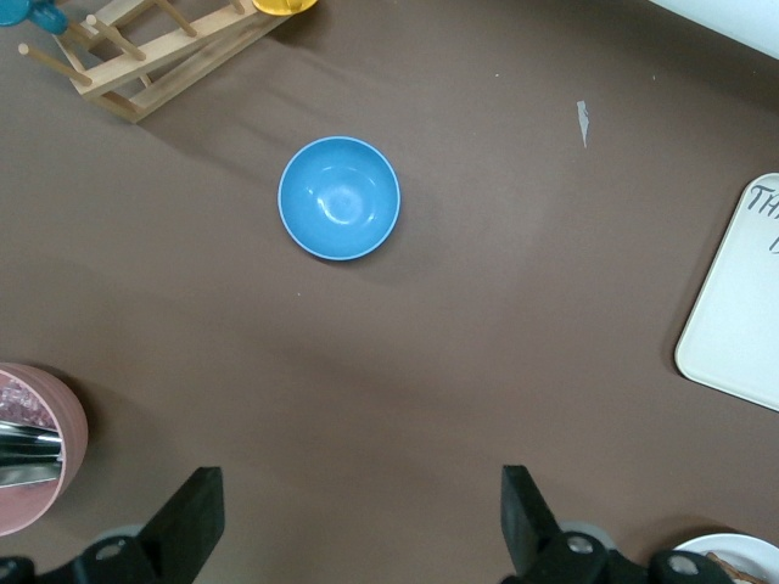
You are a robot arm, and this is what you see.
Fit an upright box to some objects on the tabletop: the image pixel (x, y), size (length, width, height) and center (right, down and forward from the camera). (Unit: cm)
- blue bowl: [340, 196]; [13.2, 13.1, 4.2]; [-5.6, -10.6, 54.9] cm

